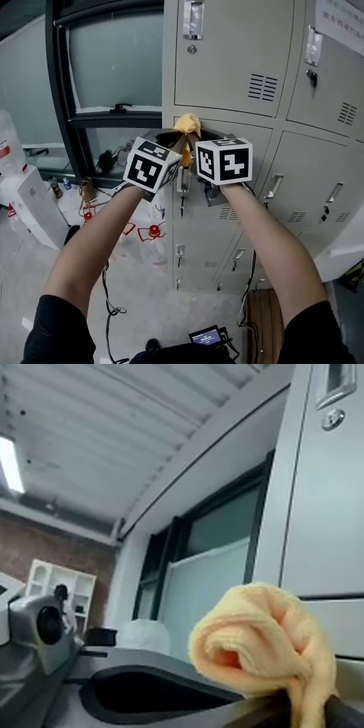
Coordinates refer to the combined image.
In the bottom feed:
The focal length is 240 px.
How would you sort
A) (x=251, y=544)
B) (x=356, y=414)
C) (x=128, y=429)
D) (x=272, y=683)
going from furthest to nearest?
(x=128, y=429), (x=251, y=544), (x=356, y=414), (x=272, y=683)

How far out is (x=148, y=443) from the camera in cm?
249.2

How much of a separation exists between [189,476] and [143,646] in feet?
5.163

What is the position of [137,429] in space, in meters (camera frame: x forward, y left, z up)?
(2.344, 0.467, 1.057)

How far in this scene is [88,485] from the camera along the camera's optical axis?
3.634m

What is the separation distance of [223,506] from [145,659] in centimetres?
227.5

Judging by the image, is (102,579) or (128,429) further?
(102,579)

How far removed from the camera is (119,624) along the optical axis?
3.551m

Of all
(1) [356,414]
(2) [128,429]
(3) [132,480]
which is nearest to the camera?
(1) [356,414]

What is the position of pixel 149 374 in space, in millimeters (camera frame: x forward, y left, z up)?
(1736, 329, 1219)

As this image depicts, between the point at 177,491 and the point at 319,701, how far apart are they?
2643 millimetres

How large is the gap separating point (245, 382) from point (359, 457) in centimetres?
177.3

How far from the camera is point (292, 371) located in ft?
3.774

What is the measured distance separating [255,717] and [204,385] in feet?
6.568

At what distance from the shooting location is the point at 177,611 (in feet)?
7.886

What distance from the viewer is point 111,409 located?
86.39 inches

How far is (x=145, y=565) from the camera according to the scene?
384.0cm

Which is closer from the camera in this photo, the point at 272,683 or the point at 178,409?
the point at 272,683

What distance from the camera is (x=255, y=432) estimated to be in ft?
5.067

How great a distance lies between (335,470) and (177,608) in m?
2.383

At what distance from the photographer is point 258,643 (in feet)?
0.294

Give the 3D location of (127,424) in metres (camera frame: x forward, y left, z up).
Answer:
(2.317, 0.555, 1.087)
